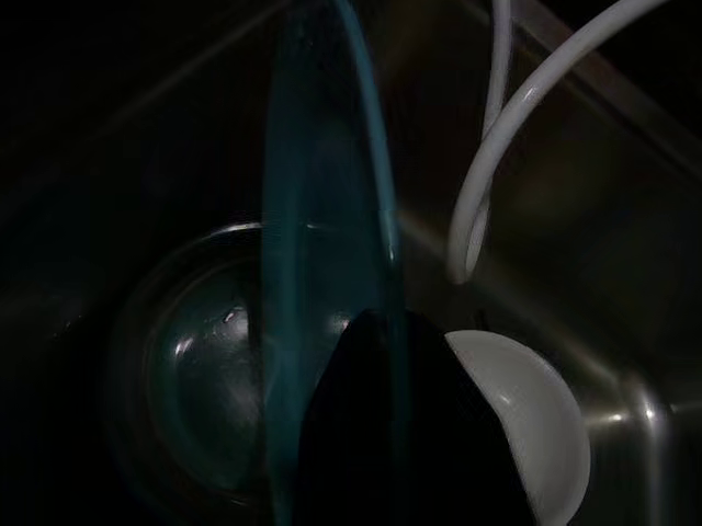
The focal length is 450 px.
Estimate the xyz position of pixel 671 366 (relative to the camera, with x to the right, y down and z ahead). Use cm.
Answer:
(28.6, 10.6, 38.3)

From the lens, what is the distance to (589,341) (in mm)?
406

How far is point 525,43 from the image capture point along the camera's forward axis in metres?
0.271

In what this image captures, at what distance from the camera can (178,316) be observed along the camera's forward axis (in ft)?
0.783

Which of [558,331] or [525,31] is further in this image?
[558,331]

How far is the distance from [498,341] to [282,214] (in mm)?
234

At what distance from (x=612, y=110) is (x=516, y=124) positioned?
0.195m

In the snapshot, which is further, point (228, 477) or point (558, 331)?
point (558, 331)

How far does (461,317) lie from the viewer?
0.390 meters

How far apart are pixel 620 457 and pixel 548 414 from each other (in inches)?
4.07

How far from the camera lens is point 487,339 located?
0.352m

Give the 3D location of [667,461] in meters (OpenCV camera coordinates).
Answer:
(0.279, 0.190, 0.379)

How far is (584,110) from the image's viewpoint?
11.46 inches

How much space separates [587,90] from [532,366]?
0.689 ft

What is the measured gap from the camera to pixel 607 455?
38.4cm

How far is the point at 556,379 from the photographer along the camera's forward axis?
35.2 centimetres

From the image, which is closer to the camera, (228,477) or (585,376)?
(228,477)

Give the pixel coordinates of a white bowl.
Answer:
(527, 416)
